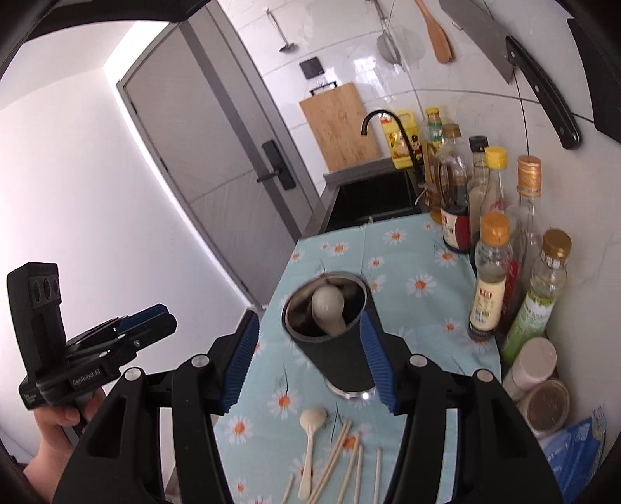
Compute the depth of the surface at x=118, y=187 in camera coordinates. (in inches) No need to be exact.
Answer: The depth of the surface at x=118, y=187 is 42 in.
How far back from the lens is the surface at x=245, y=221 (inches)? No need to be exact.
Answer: The surface at x=245, y=221 has a depth from the camera of 56 in.
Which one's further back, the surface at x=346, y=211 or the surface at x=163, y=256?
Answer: Of the surface at x=346, y=211 and the surface at x=163, y=256, the one farther from the camera is the surface at x=163, y=256.
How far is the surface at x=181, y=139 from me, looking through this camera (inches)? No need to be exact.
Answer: The distance from the camera to the surface at x=181, y=139 is 45 in.
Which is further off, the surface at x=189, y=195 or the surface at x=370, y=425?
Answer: Of the surface at x=189, y=195 and the surface at x=370, y=425, the one with the larger depth is the surface at x=189, y=195.
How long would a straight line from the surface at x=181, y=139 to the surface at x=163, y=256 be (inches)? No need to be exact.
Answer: The direct distance between the surface at x=181, y=139 and the surface at x=163, y=256 works out to 29 in.
